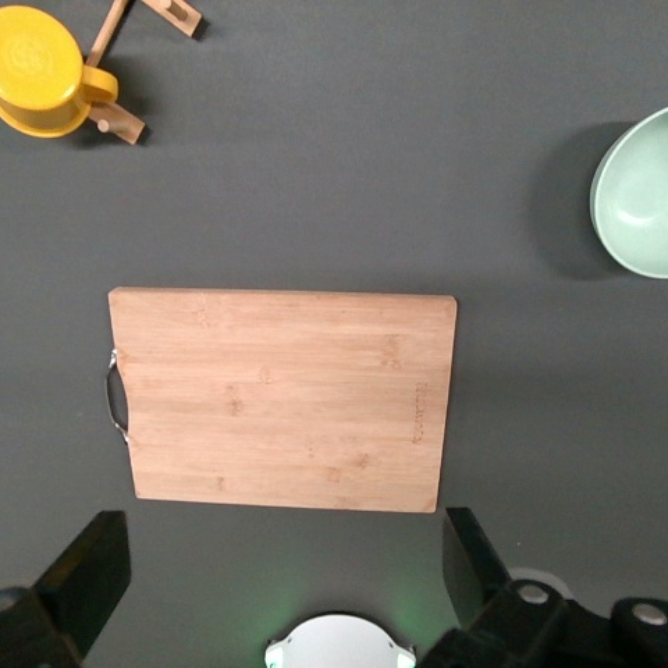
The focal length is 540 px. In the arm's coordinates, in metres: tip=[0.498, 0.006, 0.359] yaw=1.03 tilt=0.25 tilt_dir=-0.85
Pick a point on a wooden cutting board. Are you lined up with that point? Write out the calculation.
Wooden cutting board: at (304, 400)
Where the gripper would land: (339, 281)
Error right in the image: about -0.035 m
Error up in the image: about -0.118 m
Image right, in the arm's axes = (cos(yaw), sin(yaw)) = (cos(1.03), sin(1.03)) = (0.515, 0.857)
Image up, in the arm's axes = (-sin(yaw), cos(yaw)) = (-0.857, 0.515)
Move = error right * image right + error up * image up = -0.035 * (0.515, 0.857) + (-0.118) * (-0.857, 0.515) = (0.083, -0.091) m
Target = tip + move = (0.498, 0.006) + (0.083, -0.091) = (0.581, -0.085) m
Length of the move = sqrt(0.083^2 + (-0.091)^2) = 0.123 m
Lined up (within 0.02 m)? 0.123 >= 0.02, so no
